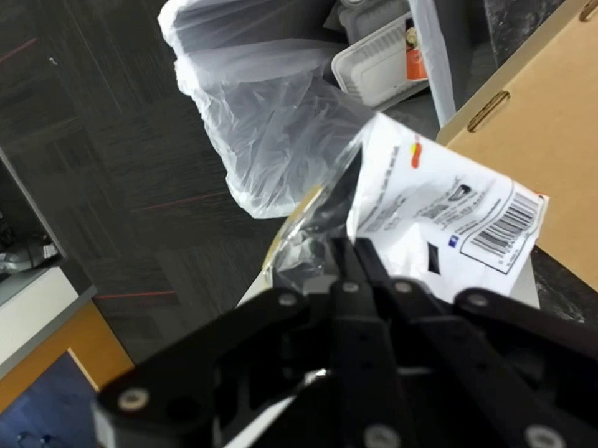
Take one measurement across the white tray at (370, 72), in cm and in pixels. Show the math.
True size ≈ 15.1 cm
Edges: (367, 36), (400, 100)
Apparent size = √((400 - 367)² + (100 - 36)²) = 72 px
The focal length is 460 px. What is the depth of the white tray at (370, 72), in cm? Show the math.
Depth = focal length × true size / apparent size = 460 × 15.1 / 72 = 96.5 cm
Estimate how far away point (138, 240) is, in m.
2.258
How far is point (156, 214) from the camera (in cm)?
210.2
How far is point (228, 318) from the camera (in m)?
0.111
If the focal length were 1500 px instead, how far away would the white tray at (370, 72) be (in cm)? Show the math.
Depth = focal length × true size / apparent size = 1500 × 15.1 / 72 = 314.6 cm
